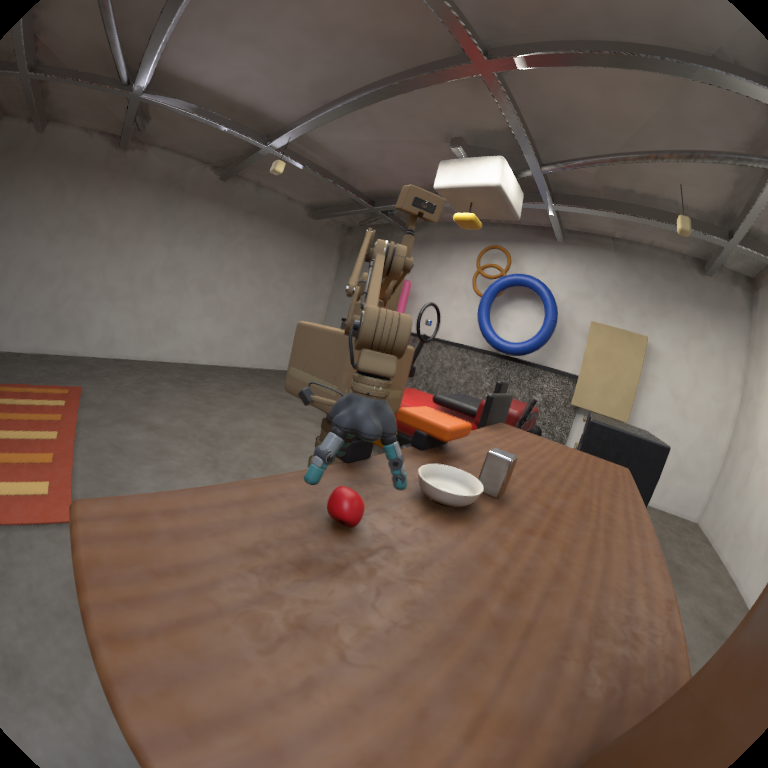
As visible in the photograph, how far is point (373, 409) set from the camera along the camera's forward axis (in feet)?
1.451

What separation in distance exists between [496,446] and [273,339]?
5269 mm

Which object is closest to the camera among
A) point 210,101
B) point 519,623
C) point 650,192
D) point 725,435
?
point 519,623

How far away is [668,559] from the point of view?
5.056 ft

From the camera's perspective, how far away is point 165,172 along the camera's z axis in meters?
3.082

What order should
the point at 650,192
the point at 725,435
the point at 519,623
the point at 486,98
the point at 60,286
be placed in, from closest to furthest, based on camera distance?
1. the point at 519,623
2. the point at 486,98
3. the point at 650,192
4. the point at 725,435
5. the point at 60,286

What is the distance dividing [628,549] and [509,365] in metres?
3.793

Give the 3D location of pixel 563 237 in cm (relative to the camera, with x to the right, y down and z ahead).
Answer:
(242.0, -197.5, 338.4)

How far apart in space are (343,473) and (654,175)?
3486 mm

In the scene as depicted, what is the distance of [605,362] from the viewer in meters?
3.148

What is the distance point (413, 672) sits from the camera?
0.218 metres

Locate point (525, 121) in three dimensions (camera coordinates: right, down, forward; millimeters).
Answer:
(1226, -2275, 1812)

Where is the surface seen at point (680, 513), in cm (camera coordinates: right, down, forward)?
(378.1, 165.1, 241.6)

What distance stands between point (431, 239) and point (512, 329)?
214.2 cm

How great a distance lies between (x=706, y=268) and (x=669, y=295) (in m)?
0.699

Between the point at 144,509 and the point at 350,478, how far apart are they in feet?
1.374

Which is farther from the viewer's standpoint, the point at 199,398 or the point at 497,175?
the point at 199,398

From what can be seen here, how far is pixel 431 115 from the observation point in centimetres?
212.3

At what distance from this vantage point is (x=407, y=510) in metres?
0.566

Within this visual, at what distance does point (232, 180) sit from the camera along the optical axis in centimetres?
396.5

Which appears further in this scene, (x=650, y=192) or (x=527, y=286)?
(x=527, y=286)

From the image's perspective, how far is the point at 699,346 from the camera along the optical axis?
2.405 m

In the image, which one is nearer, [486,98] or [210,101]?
[486,98]
